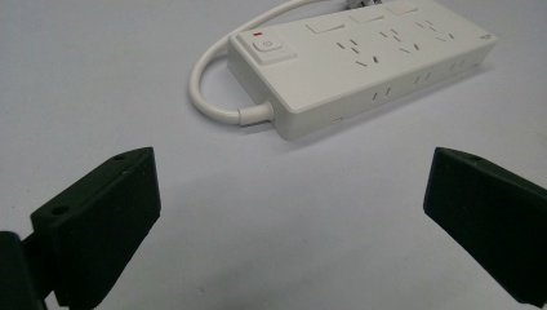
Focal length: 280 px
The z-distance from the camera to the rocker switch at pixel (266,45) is 7 in.
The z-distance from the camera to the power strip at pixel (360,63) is 8 in.
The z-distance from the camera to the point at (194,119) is 7 in.
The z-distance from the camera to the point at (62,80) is 7 in.
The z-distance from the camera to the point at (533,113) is 9 in.
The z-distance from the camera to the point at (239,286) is 5 in.
